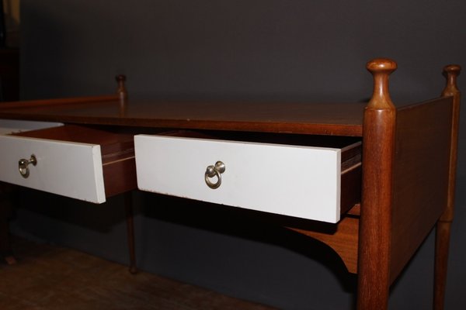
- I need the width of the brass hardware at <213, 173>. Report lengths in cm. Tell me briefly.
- 2.6 centimetres wide.
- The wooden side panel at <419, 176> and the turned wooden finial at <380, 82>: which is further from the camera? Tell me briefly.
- The wooden side panel is the more distant one.
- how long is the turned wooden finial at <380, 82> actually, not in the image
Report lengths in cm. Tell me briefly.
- Around 7.2 centimetres long.
